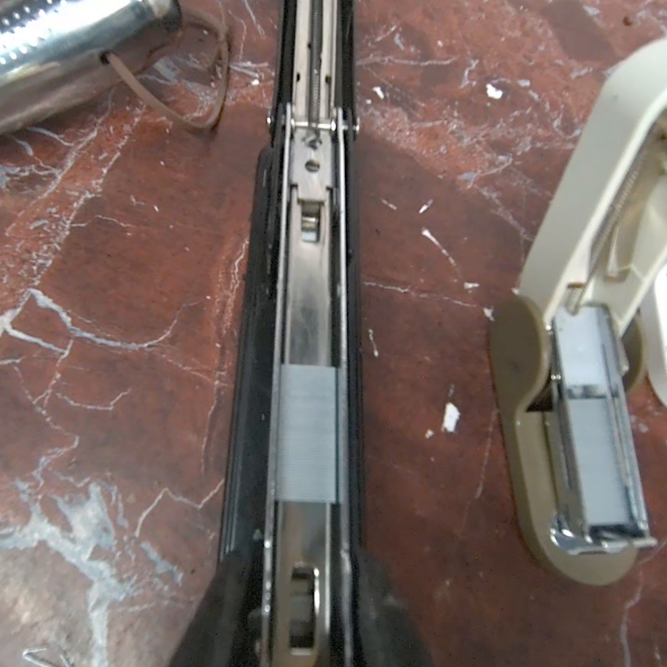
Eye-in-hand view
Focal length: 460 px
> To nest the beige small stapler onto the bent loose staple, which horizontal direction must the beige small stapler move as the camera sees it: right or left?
Left.
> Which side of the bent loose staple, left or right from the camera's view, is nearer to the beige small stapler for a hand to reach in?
Right.
